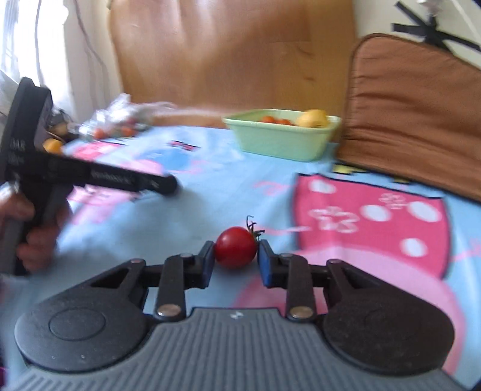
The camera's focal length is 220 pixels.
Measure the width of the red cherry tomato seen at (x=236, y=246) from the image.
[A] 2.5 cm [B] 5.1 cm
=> A
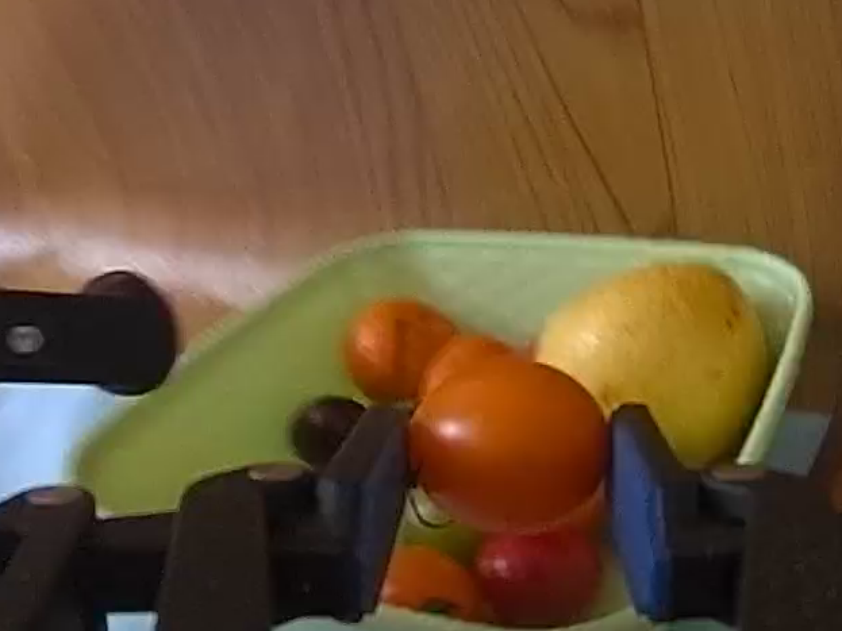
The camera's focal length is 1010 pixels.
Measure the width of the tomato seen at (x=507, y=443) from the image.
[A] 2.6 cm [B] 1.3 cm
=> A
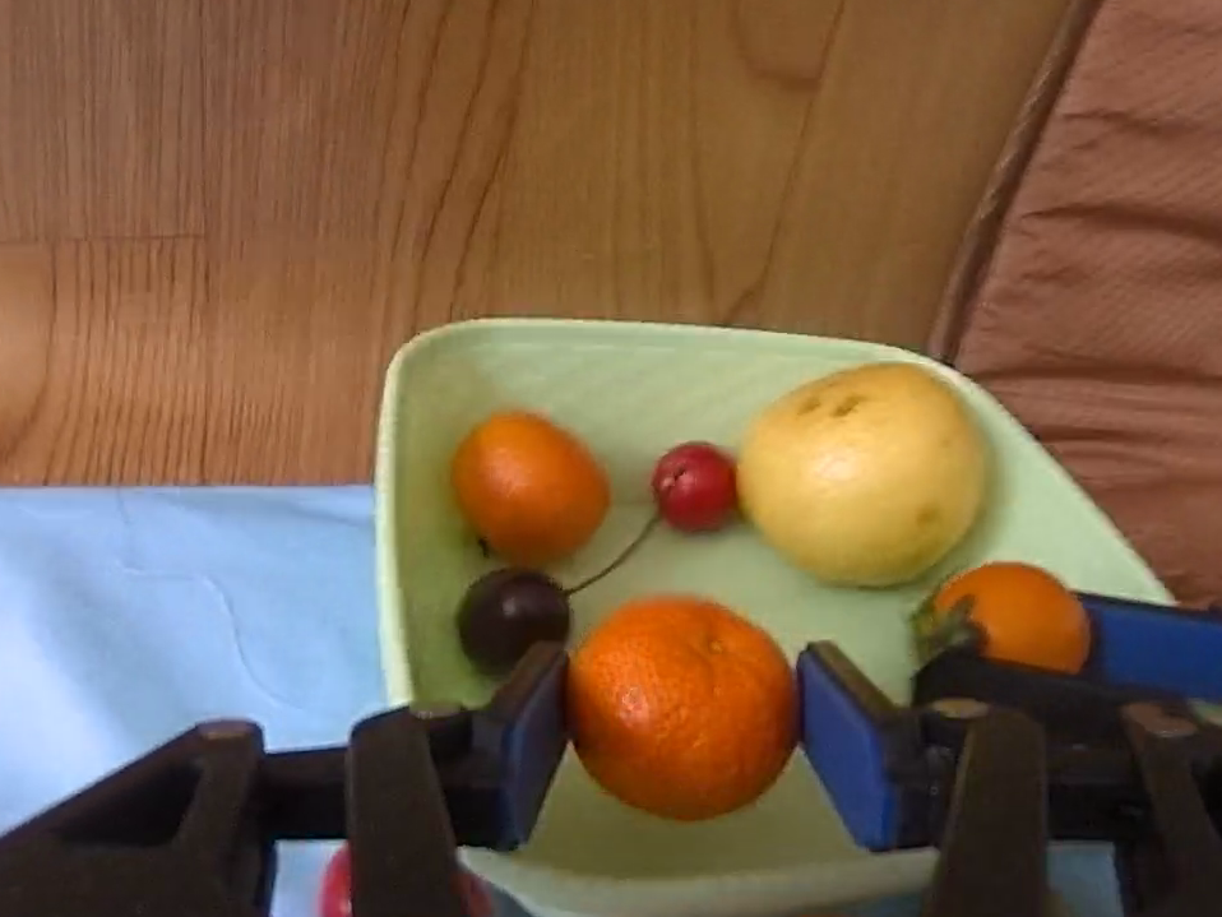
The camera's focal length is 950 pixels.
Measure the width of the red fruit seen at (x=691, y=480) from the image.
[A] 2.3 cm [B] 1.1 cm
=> A
